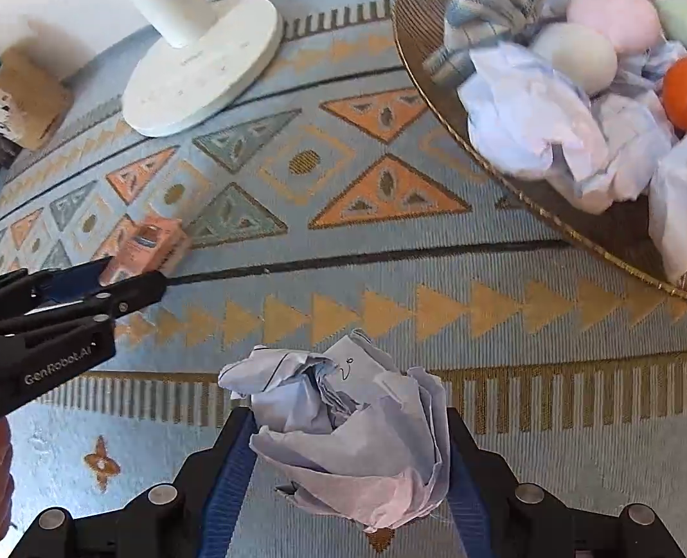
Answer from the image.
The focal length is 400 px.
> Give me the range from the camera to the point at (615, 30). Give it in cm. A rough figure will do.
12 centimeters
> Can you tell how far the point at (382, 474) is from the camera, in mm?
90 millimeters
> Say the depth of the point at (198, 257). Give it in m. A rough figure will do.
0.24 meters
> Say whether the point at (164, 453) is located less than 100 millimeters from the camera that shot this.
no
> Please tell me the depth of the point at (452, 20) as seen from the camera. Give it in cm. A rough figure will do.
14 centimeters
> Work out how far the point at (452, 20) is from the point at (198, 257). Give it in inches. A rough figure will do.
8 inches
